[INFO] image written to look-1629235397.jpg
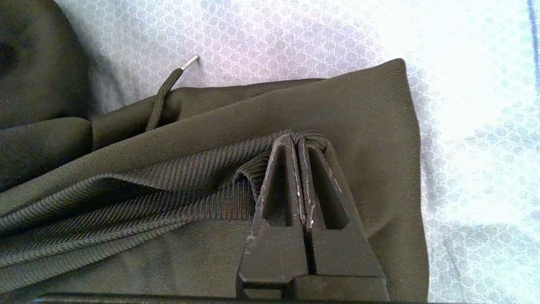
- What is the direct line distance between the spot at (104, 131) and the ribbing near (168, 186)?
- 6.6 centimetres
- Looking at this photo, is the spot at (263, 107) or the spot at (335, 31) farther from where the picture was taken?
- The spot at (335, 31) is further.
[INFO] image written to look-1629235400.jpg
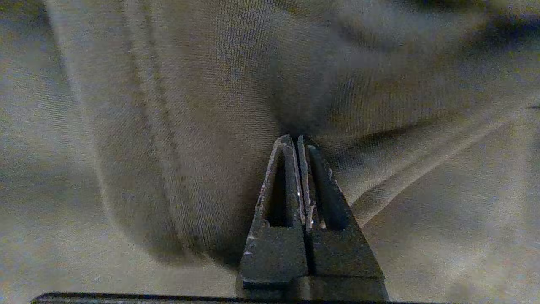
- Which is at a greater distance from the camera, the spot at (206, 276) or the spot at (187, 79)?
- That would be the spot at (206, 276).
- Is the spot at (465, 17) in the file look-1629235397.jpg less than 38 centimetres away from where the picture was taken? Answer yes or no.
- Yes.
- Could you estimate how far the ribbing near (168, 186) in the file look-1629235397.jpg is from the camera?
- 14.6 centimetres.
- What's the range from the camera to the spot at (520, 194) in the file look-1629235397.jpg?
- It's 17.1 centimetres away.
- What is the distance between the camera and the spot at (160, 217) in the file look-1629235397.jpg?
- Maybe 15.0 centimetres.
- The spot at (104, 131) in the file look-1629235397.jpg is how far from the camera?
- It's 17.3 centimetres away.
